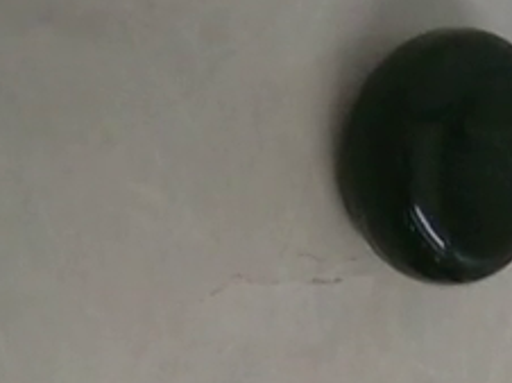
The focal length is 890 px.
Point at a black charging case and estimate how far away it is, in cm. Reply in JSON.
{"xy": [451, 155], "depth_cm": 15.9}
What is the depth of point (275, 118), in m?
0.160
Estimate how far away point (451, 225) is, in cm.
16.1
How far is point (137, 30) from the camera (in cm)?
14.1
